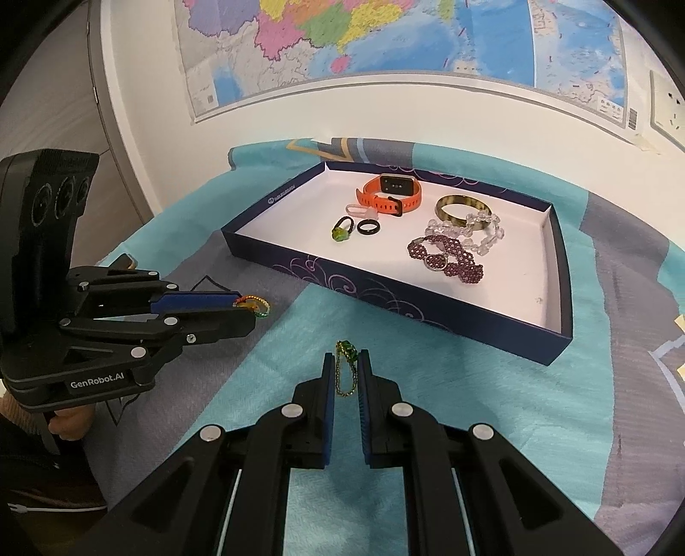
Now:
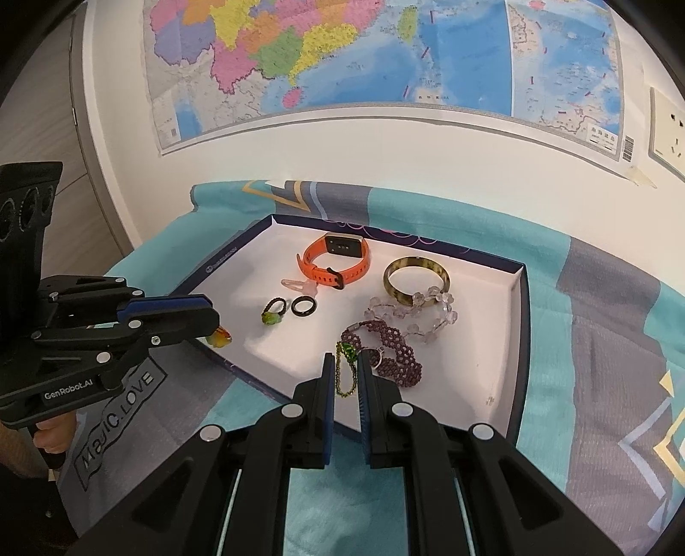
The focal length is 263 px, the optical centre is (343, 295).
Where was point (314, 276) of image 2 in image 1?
[375, 204]
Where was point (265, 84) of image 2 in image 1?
[313, 51]
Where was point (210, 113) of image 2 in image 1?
[253, 79]
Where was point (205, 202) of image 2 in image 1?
[244, 162]
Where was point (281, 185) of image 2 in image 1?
[328, 141]
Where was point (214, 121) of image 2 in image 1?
[257, 85]
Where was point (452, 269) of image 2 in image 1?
[492, 206]
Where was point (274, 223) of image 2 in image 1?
[327, 169]
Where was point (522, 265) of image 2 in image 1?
[551, 204]
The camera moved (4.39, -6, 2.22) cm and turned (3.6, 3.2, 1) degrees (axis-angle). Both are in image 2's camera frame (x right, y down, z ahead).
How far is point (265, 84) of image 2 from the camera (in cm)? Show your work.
Match in image 1: (313, 51)
Lens distortion: too large to triangulate
Depth ≈ 28.0 cm
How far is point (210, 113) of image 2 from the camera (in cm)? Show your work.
Match in image 1: (253, 79)
Lens distortion: too large to triangulate
Depth ≈ 35.9 cm
